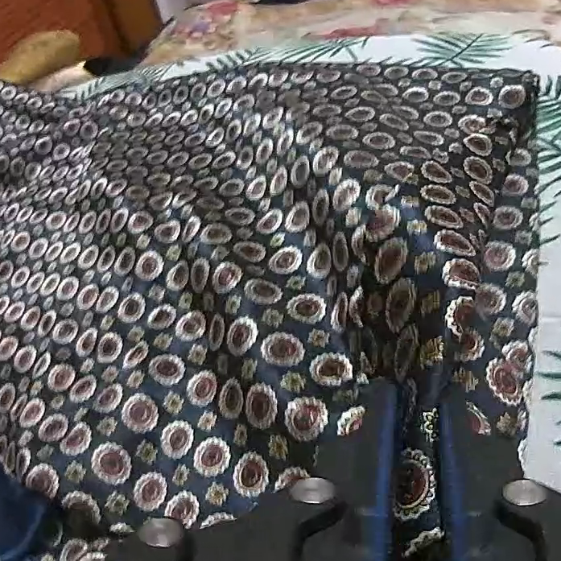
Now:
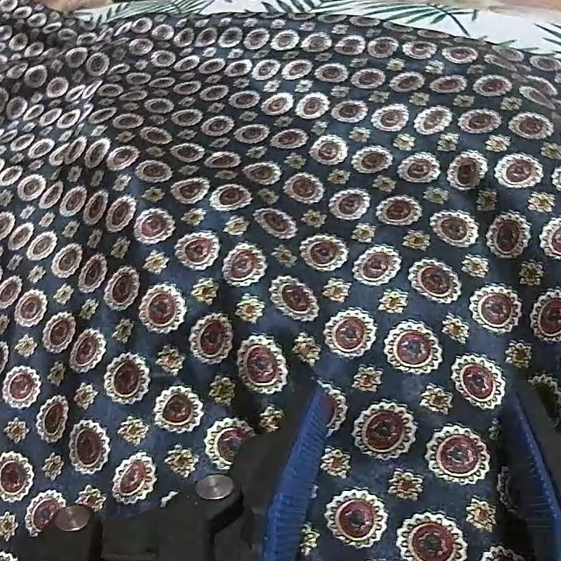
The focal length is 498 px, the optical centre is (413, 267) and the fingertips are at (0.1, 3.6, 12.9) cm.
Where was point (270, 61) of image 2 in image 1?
[208, 108]
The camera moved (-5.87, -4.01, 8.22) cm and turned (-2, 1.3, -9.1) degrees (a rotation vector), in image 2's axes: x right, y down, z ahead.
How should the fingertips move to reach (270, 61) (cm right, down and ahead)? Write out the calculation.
Same point in image 1: (208, 108)
Lens distortion: too large to triangulate
Estimated depth ≈ 22.1 cm
Right of the camera ≈ -7.0 cm
Down from the camera ≈ -10.0 cm
Offset = (right, down, depth) - fingertips = (-7.0, -10.0, 22.1) - (0.1, 3.6, 12.9) = (-7.1, -13.6, 9.2) cm
Between the fingers? no
